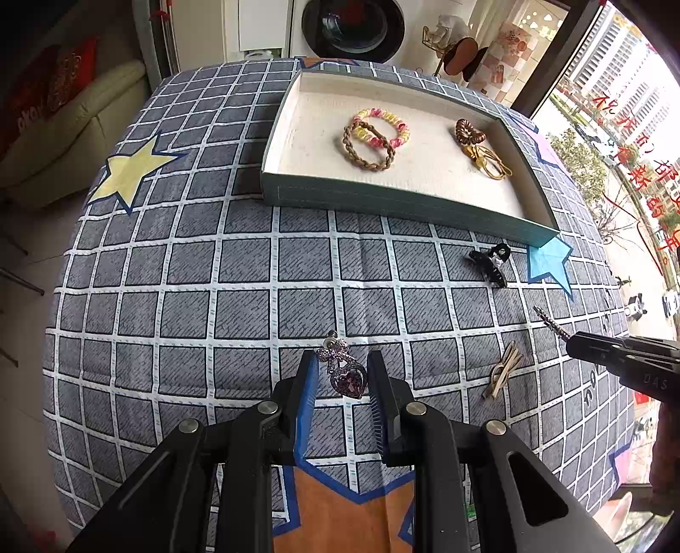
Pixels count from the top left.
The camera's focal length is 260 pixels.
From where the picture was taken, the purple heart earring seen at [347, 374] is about 126 mm away.
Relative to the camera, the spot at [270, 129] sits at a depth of 230 mm.
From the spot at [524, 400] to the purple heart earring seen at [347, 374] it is 163 mm.
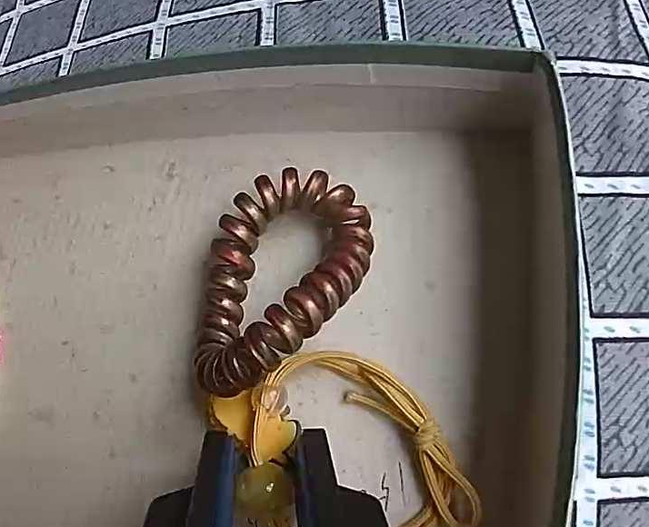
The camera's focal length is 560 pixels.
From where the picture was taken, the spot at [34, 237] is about 167 mm away.
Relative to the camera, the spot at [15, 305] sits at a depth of 159 mm.
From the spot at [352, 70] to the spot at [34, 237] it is 115 mm.
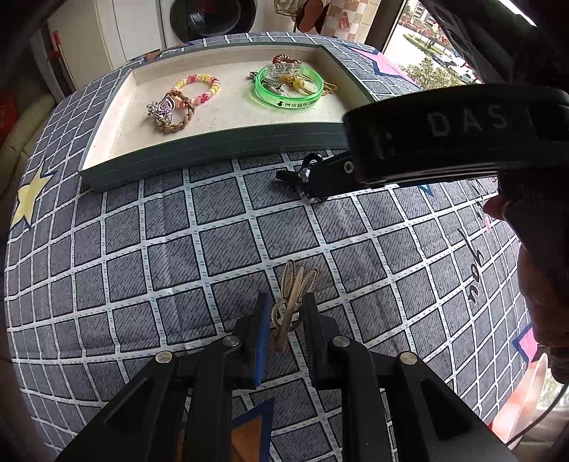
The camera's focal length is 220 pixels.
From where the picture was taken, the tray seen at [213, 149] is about 154 mm away.
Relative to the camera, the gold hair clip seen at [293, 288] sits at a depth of 137 mm.
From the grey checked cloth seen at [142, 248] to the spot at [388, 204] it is 206 mm.
